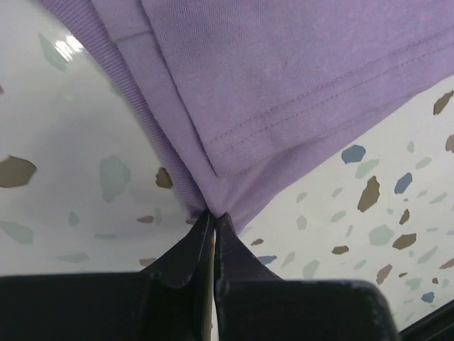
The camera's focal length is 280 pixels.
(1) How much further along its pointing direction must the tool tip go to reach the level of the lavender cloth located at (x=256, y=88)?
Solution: ~1.2 inches.
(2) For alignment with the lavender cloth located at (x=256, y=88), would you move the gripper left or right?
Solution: Right.
